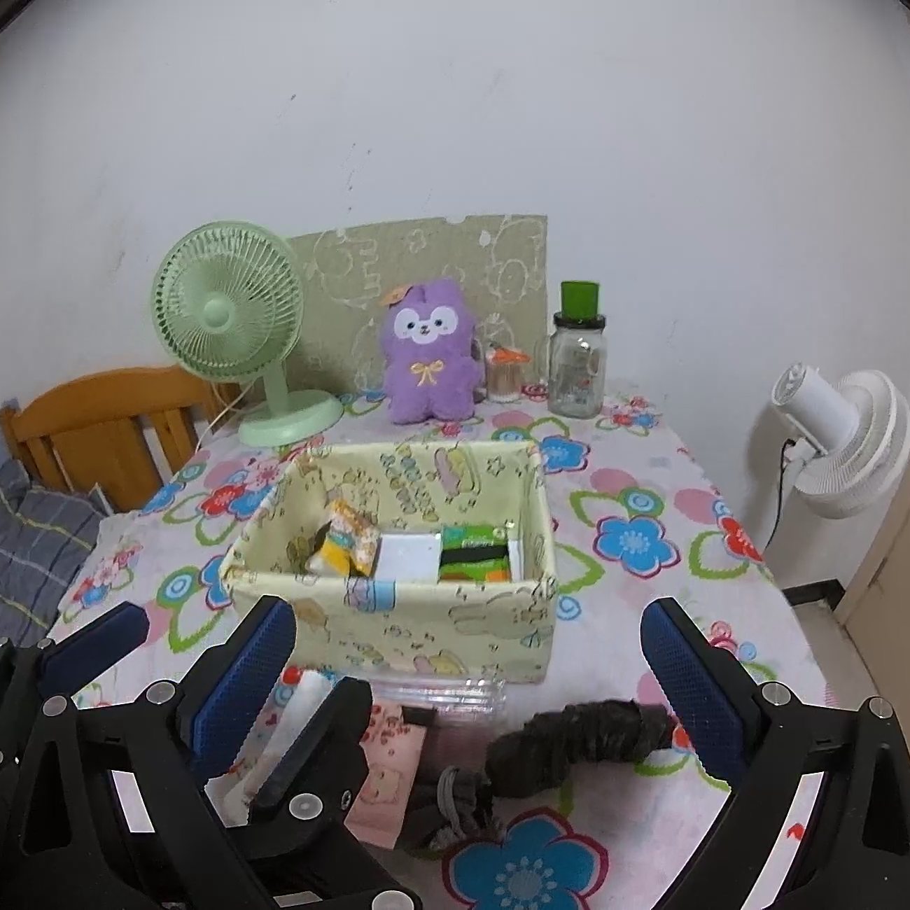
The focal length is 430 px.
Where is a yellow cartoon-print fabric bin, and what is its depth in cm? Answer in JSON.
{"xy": [400, 631], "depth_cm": 22.6}
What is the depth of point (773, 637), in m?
0.253
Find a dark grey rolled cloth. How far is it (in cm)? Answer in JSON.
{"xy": [582, 728], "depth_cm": 18.8}
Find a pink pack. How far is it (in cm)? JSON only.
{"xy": [387, 770], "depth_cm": 17.3}
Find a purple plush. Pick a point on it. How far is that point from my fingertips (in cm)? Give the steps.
Where the fingertips would meet: pixel (470, 598), depth ≈ 12.9 cm
Purple plush: pixel (431, 351), depth ≈ 56.0 cm
Forward = object depth − fingertip depth = 56.0 − 12.9 = 43.1 cm
Right of the fingertips ≈ -4.8 cm
Down from the fingertips ≈ -20.9 cm
Straight-line distance = √(forward² + right² + down²) = √(43.1² + (-4.8)² + (-20.9)²) = 48.1 cm
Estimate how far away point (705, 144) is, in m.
0.453
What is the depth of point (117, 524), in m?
0.586
